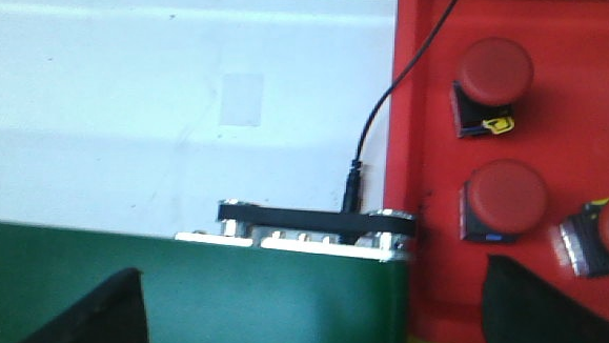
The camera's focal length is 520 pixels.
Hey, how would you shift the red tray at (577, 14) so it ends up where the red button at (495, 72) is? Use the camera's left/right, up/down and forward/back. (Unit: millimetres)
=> Left by 80 mm, down by 50 mm, back by 75 mm
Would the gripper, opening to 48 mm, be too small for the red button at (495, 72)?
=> Nope
